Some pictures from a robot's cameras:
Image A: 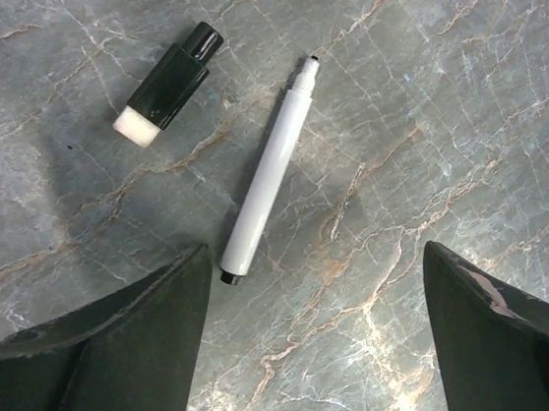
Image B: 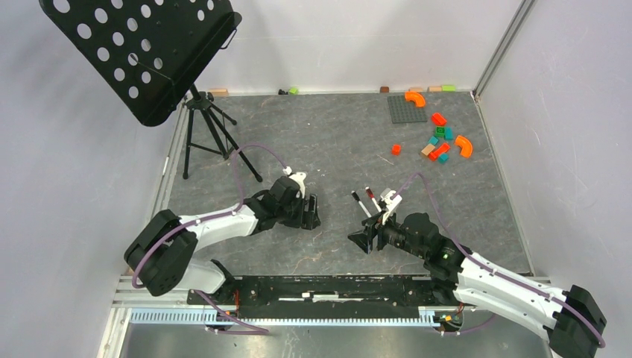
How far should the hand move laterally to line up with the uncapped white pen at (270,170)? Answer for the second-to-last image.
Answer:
left: 16 mm
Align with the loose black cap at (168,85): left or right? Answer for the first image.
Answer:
left
